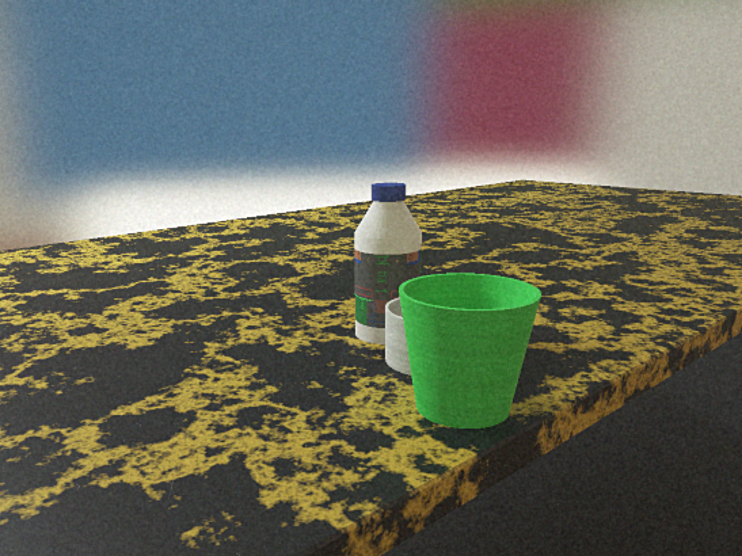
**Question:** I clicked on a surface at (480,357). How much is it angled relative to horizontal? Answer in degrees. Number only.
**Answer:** 81

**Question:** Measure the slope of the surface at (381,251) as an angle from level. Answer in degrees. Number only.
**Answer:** 90

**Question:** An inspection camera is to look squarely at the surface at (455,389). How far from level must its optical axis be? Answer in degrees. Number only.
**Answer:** 9

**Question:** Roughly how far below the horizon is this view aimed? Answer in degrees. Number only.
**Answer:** 14

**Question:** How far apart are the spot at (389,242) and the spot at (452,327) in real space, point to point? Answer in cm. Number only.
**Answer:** 16.8

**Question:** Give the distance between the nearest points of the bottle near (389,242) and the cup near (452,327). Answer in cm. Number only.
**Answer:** 8.5

